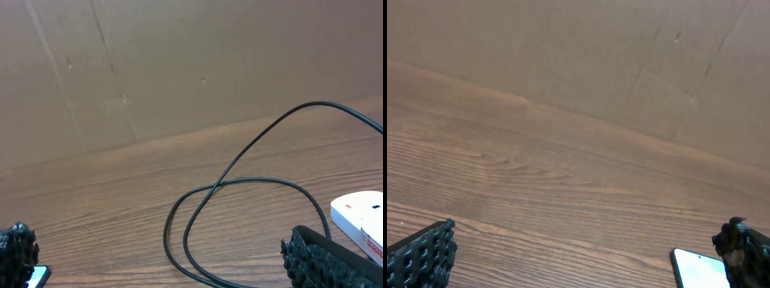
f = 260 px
The strip near x=379, y=224, left or right of the fingertips, and how much? Answer in millimetres. Use a full sentence.
Answer:
The left/right gap between the gripper fingers and the strip near x=379, y=224 measures 191 millimetres right.
Along the gripper's pointing direction, how far is the fingertip plane from the strip near x=379, y=224? Answer in millimetres. Use a full sentence.
Answer:
In the gripper's forward direction, the gap from the tips to the strip near x=379, y=224 measures 108 millimetres.
